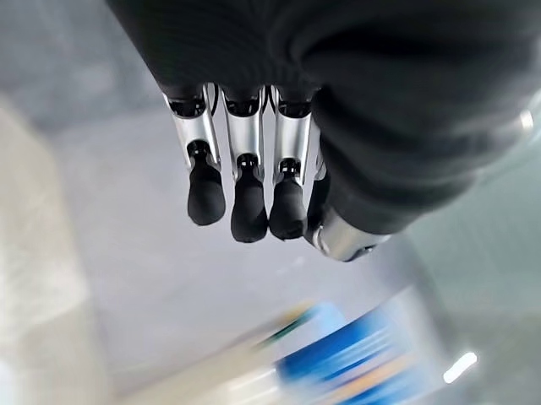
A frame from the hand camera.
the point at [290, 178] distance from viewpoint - 12.9 centimeters
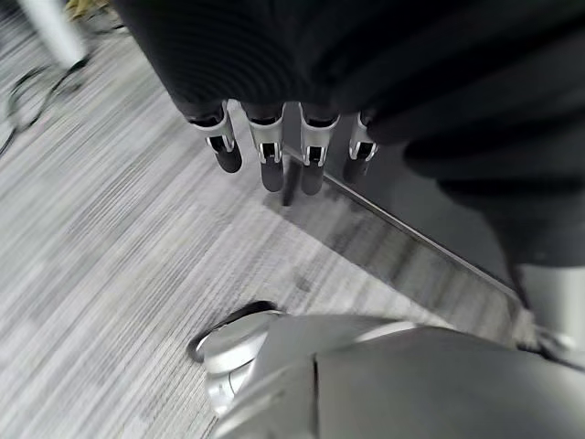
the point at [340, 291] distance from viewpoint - 64.8 centimeters
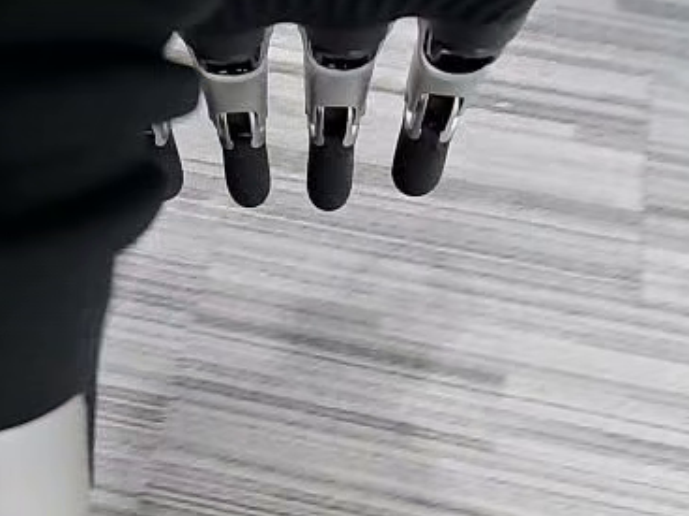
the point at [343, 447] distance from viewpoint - 55.8 centimeters
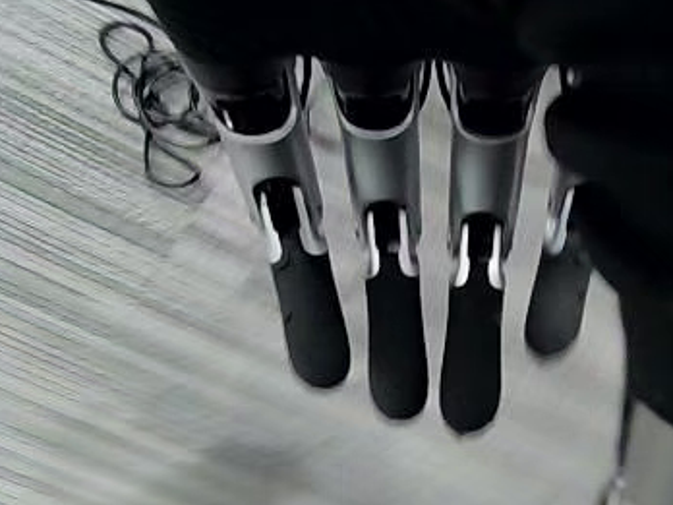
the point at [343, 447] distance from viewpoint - 57.6 centimeters
